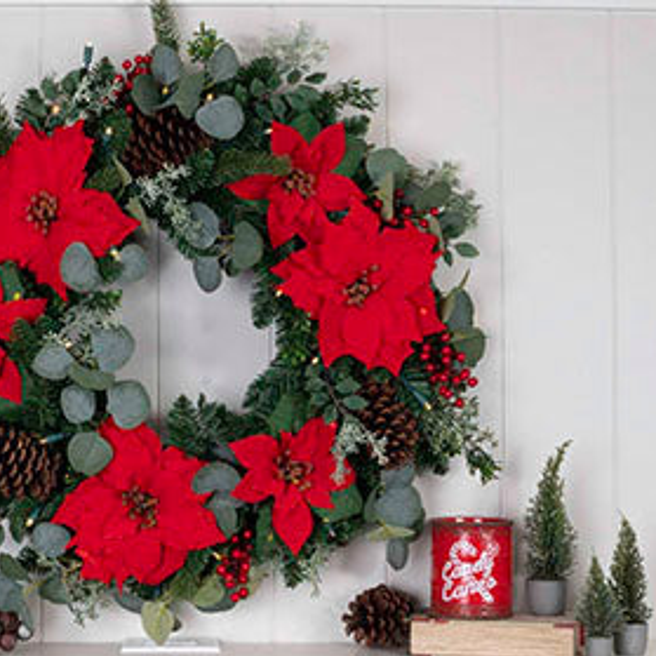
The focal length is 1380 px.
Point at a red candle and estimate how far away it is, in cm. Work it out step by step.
Pixel: (471, 567)
Edge pixels: (469, 518), (471, 617)
Size in the image = sqrt((471 - 469)^2 + (617 - 518)^2) = 99 px
Actual size ≈ 10.7 cm
Distance = focal length * actual size / size in the image = 1380 * 10.7 / 99 = 149.2 cm
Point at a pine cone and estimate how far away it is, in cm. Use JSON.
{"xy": [12, 462], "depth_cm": 145.7}
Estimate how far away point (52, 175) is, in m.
1.469
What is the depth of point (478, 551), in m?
1.491
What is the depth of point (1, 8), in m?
1.627
